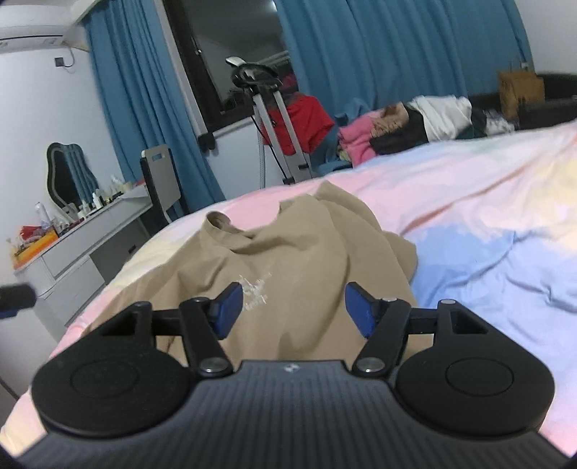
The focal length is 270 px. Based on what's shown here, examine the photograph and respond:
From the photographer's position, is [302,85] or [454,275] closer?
[454,275]

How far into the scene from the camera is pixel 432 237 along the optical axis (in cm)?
28.9

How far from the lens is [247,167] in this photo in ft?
5.700

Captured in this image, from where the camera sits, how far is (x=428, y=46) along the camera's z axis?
3.800 ft

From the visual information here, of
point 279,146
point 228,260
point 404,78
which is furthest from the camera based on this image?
point 404,78

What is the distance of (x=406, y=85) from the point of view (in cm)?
130.6

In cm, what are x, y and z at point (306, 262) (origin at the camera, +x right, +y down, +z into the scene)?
(1.4, 4.0, 28.9)

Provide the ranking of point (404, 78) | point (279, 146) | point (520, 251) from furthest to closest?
1. point (404, 78)
2. point (279, 146)
3. point (520, 251)

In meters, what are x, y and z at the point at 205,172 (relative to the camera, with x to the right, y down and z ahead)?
(-0.580, -0.349, 1.684)

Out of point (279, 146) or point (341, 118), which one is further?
point (341, 118)

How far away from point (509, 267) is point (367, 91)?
1.408m

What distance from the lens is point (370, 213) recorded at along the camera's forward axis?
31.8cm

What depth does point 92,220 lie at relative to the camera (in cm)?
109.7

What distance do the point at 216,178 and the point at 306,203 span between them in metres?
1.573

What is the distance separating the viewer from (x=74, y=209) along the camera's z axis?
50.40 inches

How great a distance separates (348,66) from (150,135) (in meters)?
1.395

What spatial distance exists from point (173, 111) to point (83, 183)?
0.786 meters

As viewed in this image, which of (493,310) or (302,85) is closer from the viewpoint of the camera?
(493,310)

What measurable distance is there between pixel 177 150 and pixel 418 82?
5.193 ft

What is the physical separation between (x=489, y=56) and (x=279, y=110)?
138.2 cm

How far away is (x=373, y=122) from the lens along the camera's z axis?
125.0cm

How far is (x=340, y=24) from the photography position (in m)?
1.188

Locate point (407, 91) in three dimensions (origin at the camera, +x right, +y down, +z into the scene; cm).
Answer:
(66.0, -77.5, 132.1)
